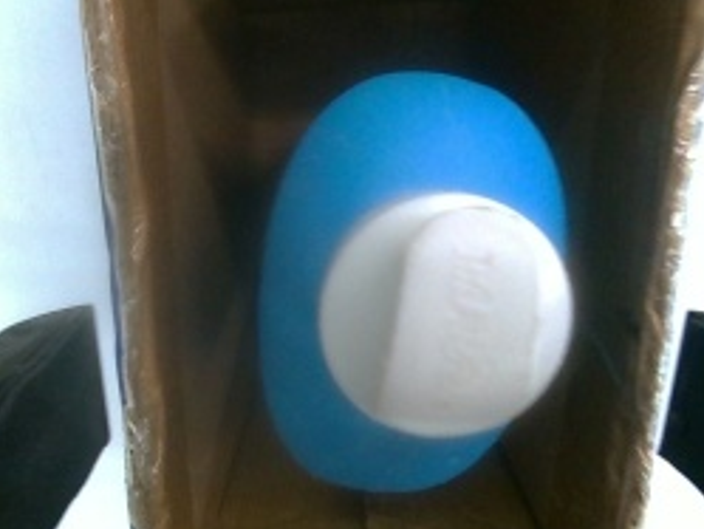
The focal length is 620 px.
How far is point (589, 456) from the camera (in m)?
0.127
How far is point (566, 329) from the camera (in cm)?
7.7
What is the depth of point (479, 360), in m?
0.075
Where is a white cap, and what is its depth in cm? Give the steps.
Position in the image: (445, 301)
Edge pixels: (320, 316), (569, 316)
Span in pixels = 569 - 320 = 249 px
True span ≈ 3.1 cm
Depth = focal length · true span / span in pixels = 620 · 3.1 / 249 = 7.7 cm
